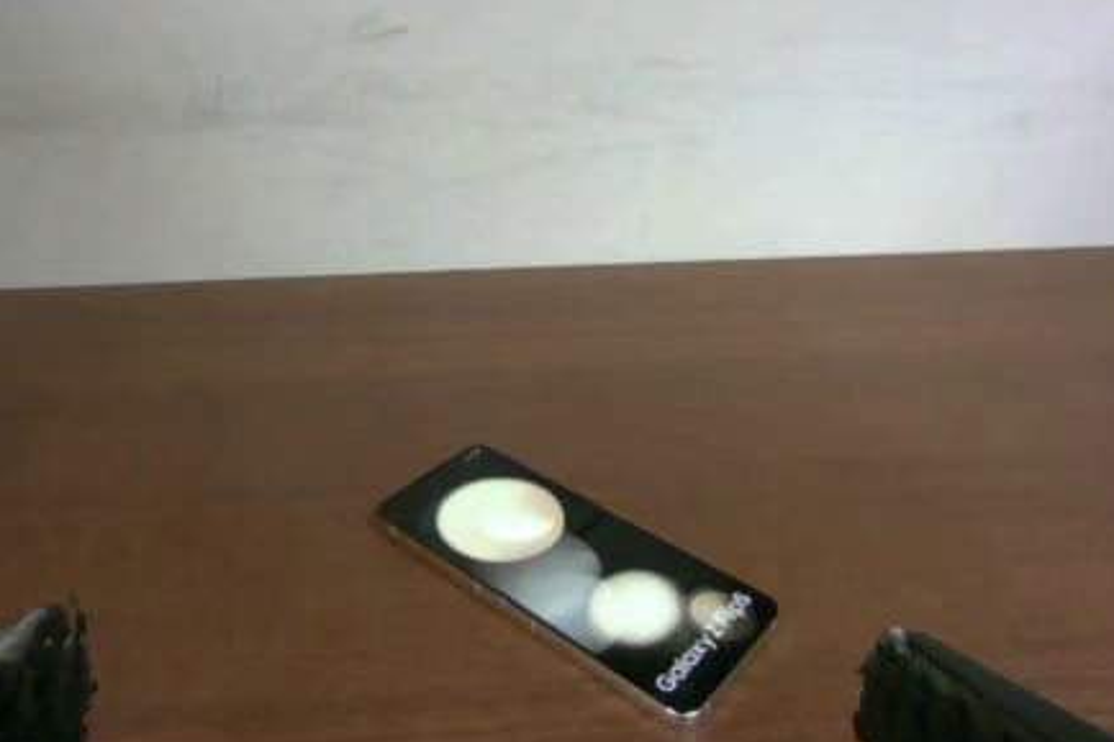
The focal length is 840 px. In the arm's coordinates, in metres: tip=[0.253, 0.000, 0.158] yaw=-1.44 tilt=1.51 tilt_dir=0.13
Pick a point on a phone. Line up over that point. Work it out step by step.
Phone: pixel (658, 620)
Going straight down, the gripper lands: below the image
Error right in the image ≈ 0.057 m
Error up in the image ≈ 0.167 m
Image right, in the arm's axes = (cos(yaw), sin(yaw)) = (cos(-1.44), sin(-1.44)) = (0.130, -0.991)
Image up, in the arm's axes = (-sin(yaw), cos(yaw)) = (0.991, 0.130)
Move = error right × image right + error up × image up = 0.057 × (0.130, -0.991) + 0.167 × (0.991, 0.130) = (0.173, -0.035) m
Target = tip + move = (0.253, 0.000) + (0.173, -0.035) = (0.426, -0.035) m
Length of the move = √(0.173² + (-0.035)²) = 0.177 m
Lined up before the move (within 0.02 m)? 0.177 ≥ 0.02, so no
